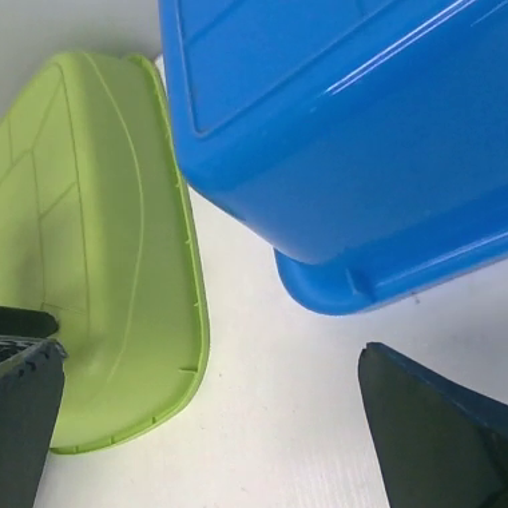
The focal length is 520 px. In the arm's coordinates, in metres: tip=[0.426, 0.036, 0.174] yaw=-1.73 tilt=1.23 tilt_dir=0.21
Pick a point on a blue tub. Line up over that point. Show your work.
Blue tub: at (405, 124)
Spot straight below the gripper: (444, 372)
Gap right in the picture ≈ 0.037 m, after correcting for the viewing angle (in raw pixels, the point is left of the landing spot)
Gap up in the picture ≈ 0.080 m
Picture right, in the arm's axes = (cos(yaw), sin(yaw)) = (cos(-1.73), sin(-1.73)) = (-0.159, -0.987)
Picture up, in the arm's axes = (-sin(yaw), cos(yaw)) = (0.987, -0.159)
Move = gap right × picture right + gap up × picture up = 0.037 × (-0.159, -0.987) + 0.080 × (0.987, -0.159) = (0.073, -0.049) m
New position = tip + move = (0.426, 0.036) + (0.073, -0.049) = (0.499, -0.013) m
Distance to move = √(0.073² + (-0.049)²) = 0.088 m
Already lined up (within 0.02 m)? 0.088 ≥ 0.02, so no
